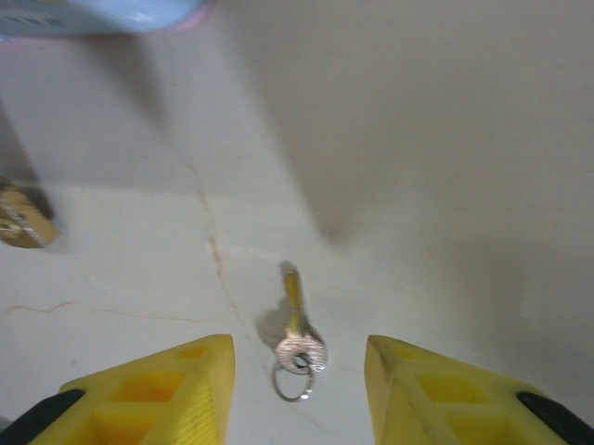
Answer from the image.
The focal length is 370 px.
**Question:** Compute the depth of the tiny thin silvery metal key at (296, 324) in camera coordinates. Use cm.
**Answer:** About 11.4 centimetres.

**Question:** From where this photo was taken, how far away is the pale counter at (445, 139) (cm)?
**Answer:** About 8.6 centimetres.

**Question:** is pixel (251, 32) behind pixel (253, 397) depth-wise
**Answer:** No.

